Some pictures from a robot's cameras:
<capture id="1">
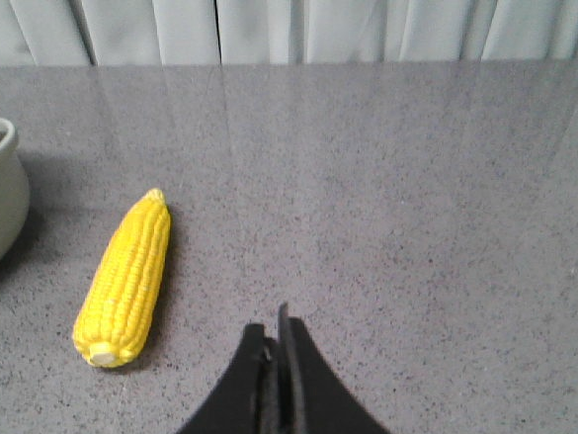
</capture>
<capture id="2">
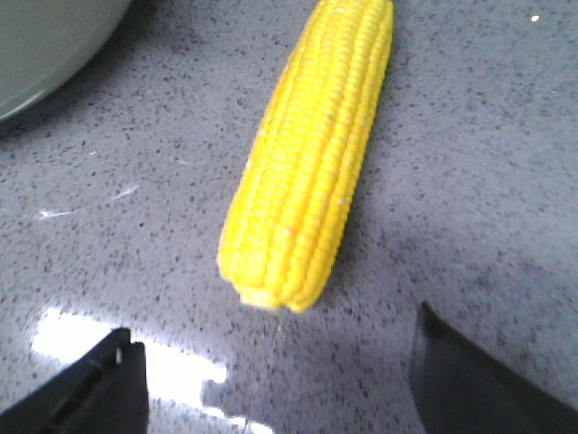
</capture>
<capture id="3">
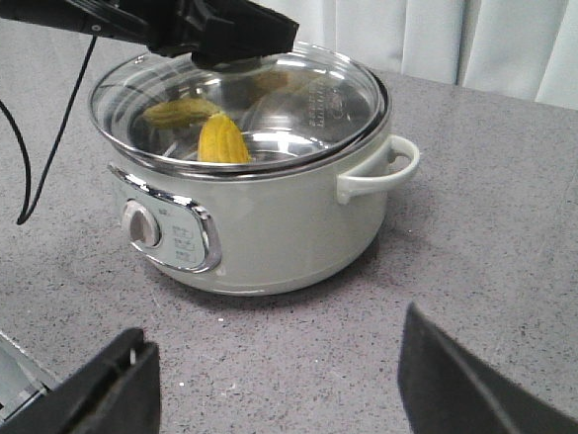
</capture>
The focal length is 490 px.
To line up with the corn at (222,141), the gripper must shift left.
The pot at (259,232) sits 24cm from the gripper's fingertips.
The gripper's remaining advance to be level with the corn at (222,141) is 35cm.
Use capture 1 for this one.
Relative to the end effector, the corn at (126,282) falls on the left.
